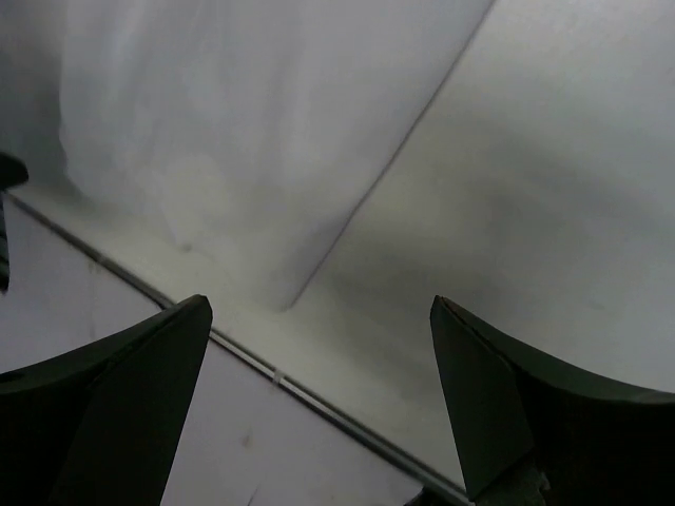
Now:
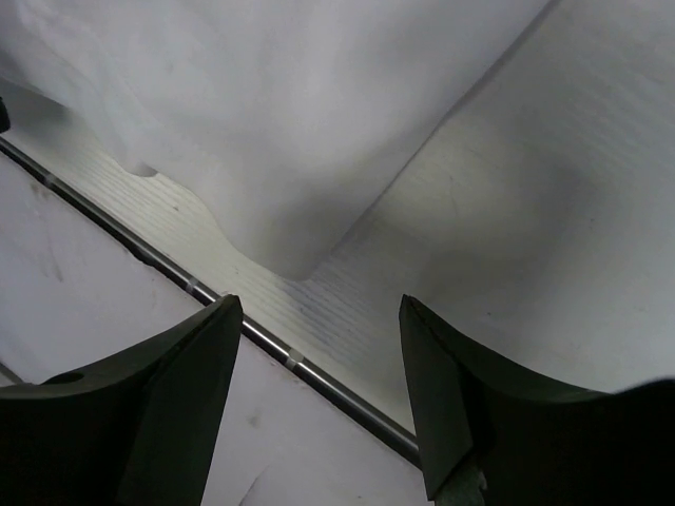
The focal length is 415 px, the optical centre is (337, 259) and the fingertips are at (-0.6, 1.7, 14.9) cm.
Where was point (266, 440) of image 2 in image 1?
[257, 458]
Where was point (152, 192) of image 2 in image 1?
[181, 264]
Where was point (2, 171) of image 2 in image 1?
[67, 256]
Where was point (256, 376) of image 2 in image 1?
[248, 398]
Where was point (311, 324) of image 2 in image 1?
[295, 347]
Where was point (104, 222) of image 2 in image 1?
[139, 288]
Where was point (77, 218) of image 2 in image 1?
[121, 286]
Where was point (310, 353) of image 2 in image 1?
[293, 372]
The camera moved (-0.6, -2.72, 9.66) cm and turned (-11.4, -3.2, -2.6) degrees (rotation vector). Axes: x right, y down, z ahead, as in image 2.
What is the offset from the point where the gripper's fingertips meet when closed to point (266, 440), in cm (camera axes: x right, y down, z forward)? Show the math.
Match in image 1: (257, 458)
Lens distortion: small
With the camera's turn undone = (257, 458) rotated by (11.4, 3.2, 2.6) degrees = (279, 360)
Disparity in y = 360 - 440 = -80 px
Pixels from centre = 360 - 259 = 101 px
Depth = (focal length * move down - pixels from centre * move ahead) / disparity = (415 * (-2.72) - 101 * 9.66) / (-80) = (-1128.8 - 975.66) / (-80) = -2104.46 / (-80) = 26.3 cm
Right of the camera = (x - centre x) * depth / focal length = (266 - 337) * 26.3 / 415 = -4.5 cm
Down from the camera = (y - centre y) * depth / focal length = (440 - 259) * 26.3 / 415 = 11.5 cm
From the fingertips = (right, down, depth) - fingertips = (-4.5, 11.5, 26.3) - (-0.6, 1.7, 14.9) = (-3.9, 9.8, 11.4) cm
Would the fingertips close on that exact spot? no
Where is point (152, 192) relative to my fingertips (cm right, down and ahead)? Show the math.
Match in image 1: (181, 264)
Lens distortion: small
With the camera's turn undone = (181, 264) rotated by (11.4, 3.2, 2.6) degrees = (206, 175)
Disparity in x = 206 - 152 = 54 px
Pixels from centre = 206 - 337 = -131 px
Depth = (focal length * move right - pixels from centre * move ahead) / disparity = (415 * (-0.6) - (-131) * 9.66) / 54 = (-249 - (-1265.46)) / 54 = 1016.46 / 54 = 18.8 cm
Right of the camera = (x - centre x) * depth / focal length = (152 - 337) * 18.8 / 415 = -8.4 cm
Down from the camera = (y - centre y) * depth / focal length = (192 - 259) * 18.8 / 415 = -3.0 cm
From the fingertips = (right, down, depth) - fingertips = (-8.4, -3.0, 18.8) - (-0.6, 1.7, 14.9) = (-7.8, -4.7, 3.9) cm
Would the fingertips close on that exact spot? no
